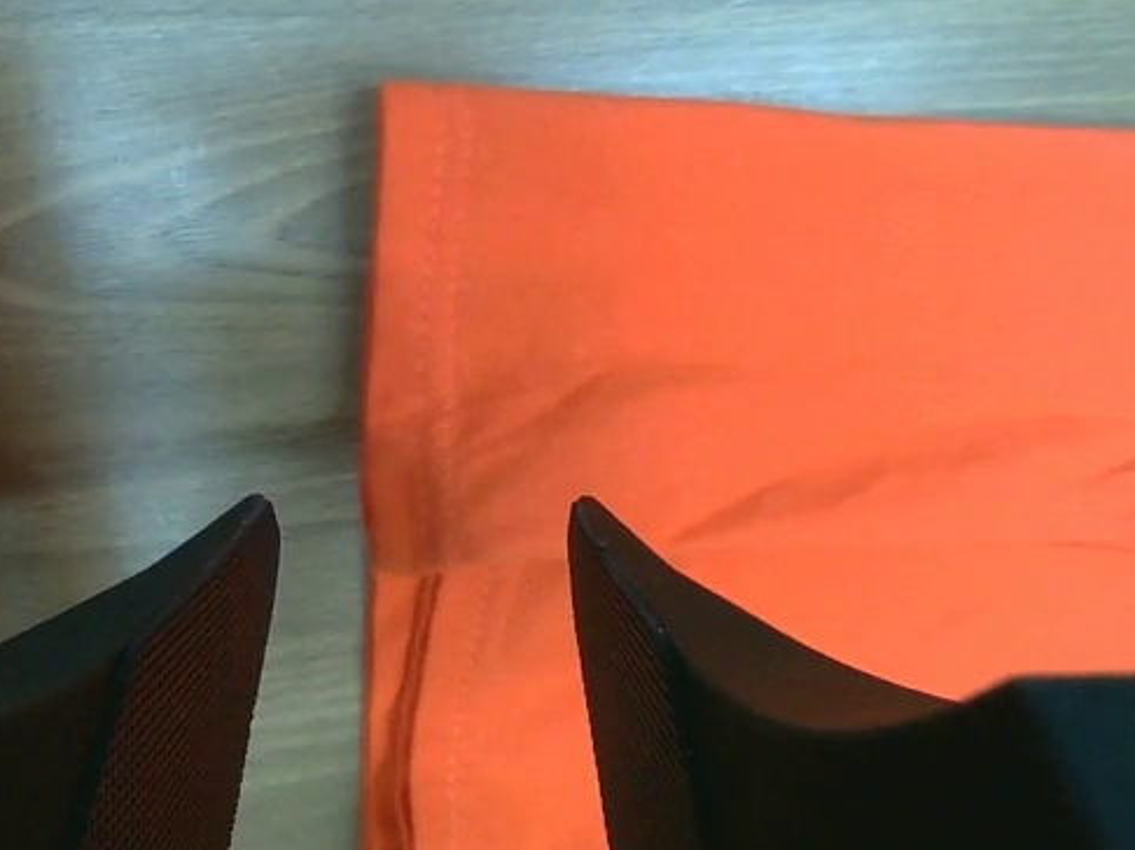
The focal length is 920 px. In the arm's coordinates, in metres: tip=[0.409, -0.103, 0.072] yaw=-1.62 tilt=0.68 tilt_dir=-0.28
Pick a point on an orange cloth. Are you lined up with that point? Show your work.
Orange cloth: pixel (867, 365)
Where the gripper would land, going straight down: (386, 441)
Offset right in the image ≈ 0.118 m
Offset up in the image ≈ 0.011 m
Image right, in the arm's axes = (cos(yaw), sin(yaw)) = (cos(-1.62), sin(-1.62)) = (-0.049, -0.999)
Image up, in the arm's axes = (-sin(yaw), cos(yaw)) = (0.999, -0.049)
Move = offset right × image right + offset up × image up = 0.118 × (-0.049, -0.999) + 0.011 × (0.999, -0.049) = (0.005, -0.118) m
Goal = tip + move = (0.409, -0.103) + (0.005, -0.118) = (0.414, -0.221) m
Length of the move = √(0.005² + (-0.118)²) = 0.118 m
Lined up (within 0.02 m)? 0.118 ≥ 0.02, so no
